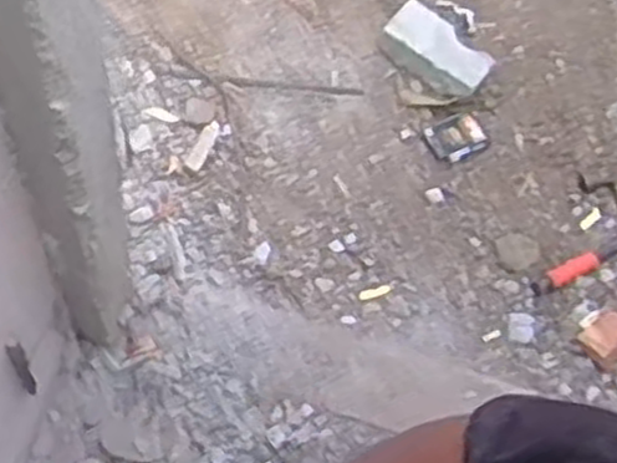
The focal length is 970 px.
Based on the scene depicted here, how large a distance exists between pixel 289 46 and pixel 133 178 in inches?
14.94

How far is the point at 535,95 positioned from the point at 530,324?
0.41 metres

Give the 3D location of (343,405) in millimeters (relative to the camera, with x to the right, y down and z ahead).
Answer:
(50, 259, 1483)

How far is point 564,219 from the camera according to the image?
164.0cm

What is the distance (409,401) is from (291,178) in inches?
15.85

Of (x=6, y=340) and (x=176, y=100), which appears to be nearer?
(x=6, y=340)

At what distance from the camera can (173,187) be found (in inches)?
63.18

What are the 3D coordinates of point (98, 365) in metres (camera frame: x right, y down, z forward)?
(-0.323, 0.206, 1.476)

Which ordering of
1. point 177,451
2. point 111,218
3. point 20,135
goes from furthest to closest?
point 177,451 → point 111,218 → point 20,135

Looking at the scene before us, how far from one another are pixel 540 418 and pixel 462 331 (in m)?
1.14

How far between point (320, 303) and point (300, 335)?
0.208 ft

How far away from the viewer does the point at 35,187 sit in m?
1.01

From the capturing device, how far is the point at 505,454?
1.377ft

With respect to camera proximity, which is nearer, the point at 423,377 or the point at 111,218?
the point at 111,218

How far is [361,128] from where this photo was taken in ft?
5.59

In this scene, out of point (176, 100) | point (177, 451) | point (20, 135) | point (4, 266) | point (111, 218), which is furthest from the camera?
point (176, 100)

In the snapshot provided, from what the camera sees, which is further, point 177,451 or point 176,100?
point 176,100

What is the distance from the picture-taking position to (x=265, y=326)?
1.51m

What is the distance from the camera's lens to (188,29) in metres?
1.74

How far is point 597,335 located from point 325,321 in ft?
1.38

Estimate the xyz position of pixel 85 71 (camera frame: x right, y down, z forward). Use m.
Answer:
(-0.212, -0.152, 0.903)

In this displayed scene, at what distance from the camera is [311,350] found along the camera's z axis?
1498 millimetres

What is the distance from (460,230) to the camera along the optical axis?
64.56 inches
